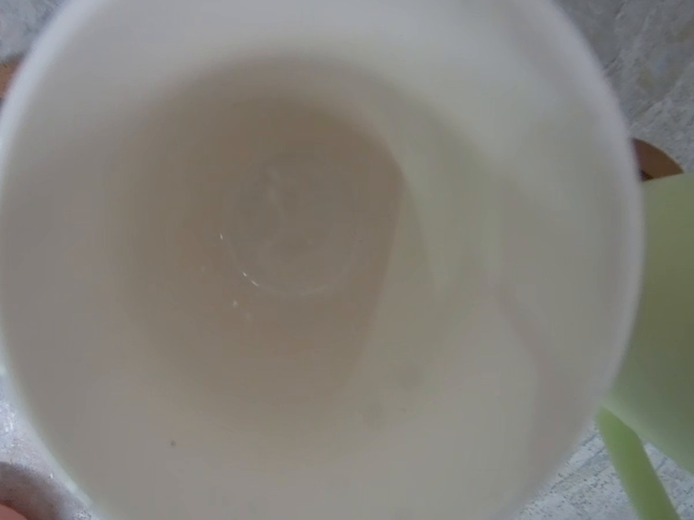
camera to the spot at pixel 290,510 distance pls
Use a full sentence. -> From the lens, the spot at pixel 290,510 is about 0.076 m away.
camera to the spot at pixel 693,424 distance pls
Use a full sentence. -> From the lens, the spot at pixel 693,424 is about 0.098 m away.
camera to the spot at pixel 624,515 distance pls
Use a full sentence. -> From the lens, the spot at pixel 624,515 is about 0.227 m away.
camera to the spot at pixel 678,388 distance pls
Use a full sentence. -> From the lens, the spot at pixel 678,388 is about 0.100 m away.
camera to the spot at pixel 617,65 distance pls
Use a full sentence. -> From the lens, the spot at pixel 617,65 is about 0.177 m away.
